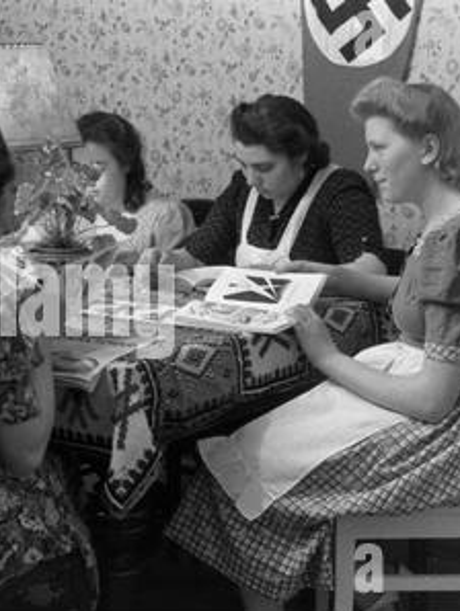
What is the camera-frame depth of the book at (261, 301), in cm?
233.0
